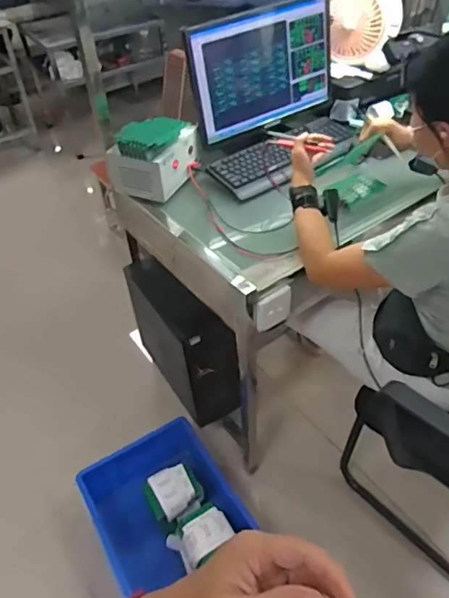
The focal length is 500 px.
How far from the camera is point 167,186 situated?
47.83 inches

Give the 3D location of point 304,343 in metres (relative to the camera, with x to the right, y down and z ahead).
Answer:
(0.279, 0.154, 1.748)

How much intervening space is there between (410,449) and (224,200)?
716mm

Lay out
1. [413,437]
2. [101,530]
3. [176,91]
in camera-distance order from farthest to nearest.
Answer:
1. [176,91]
2. [101,530]
3. [413,437]

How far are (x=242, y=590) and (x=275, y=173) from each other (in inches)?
41.98

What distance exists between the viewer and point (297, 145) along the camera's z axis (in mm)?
1069

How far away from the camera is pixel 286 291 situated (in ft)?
3.44

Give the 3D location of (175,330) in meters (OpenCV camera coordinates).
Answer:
(-0.137, 0.088, 1.384)

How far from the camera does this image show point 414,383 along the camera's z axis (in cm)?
111.9

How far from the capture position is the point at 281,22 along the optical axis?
4.117 ft

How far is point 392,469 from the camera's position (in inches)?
55.42

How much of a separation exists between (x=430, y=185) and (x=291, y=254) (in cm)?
40.1

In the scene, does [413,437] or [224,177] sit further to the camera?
[224,177]

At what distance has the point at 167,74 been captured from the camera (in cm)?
228.2

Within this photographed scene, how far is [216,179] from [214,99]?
0.20 meters

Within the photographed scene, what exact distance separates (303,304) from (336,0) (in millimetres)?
892

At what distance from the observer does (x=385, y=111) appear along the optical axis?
1.50 m

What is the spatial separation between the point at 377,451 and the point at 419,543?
25.4 centimetres

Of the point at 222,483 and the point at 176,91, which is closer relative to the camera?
the point at 222,483

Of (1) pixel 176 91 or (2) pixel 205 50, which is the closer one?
(2) pixel 205 50

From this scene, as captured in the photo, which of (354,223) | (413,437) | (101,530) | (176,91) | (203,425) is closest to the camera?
(413,437)

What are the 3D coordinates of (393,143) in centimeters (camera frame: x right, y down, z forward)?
(38.9, -36.0, 115.2)

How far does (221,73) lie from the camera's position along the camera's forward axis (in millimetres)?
1246
